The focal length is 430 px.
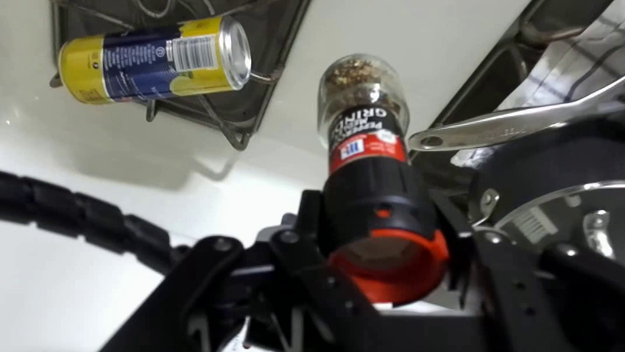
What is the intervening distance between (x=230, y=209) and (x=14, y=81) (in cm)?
28.1

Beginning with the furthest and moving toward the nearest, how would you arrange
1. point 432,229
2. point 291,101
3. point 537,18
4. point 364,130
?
point 291,101
point 537,18
point 364,130
point 432,229

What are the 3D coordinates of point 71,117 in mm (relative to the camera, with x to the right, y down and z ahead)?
(-277, -67, 478)

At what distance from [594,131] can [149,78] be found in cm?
36.6

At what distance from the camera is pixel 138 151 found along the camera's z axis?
509mm

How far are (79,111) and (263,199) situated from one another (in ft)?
0.785

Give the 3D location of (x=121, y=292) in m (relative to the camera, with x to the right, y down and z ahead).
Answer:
(-0.226, 0.138, 0.494)

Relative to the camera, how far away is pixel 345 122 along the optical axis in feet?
0.580

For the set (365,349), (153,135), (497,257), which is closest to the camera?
(365,349)

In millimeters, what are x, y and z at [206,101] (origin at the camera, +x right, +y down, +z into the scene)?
(-103, -72, 411)

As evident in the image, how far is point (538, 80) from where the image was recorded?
393mm

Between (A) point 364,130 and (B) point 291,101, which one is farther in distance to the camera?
(B) point 291,101

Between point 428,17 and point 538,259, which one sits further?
point 428,17

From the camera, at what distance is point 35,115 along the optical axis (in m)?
0.470

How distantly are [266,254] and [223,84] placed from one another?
23.1cm

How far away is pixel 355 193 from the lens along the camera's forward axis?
144mm

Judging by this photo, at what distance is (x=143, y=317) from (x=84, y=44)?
313 millimetres

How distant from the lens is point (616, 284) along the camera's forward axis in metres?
0.108

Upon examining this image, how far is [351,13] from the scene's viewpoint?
0.377 metres

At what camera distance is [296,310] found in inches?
4.02

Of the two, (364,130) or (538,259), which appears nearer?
(538,259)

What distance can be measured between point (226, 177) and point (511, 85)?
1.080 ft

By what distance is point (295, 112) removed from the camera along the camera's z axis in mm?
461
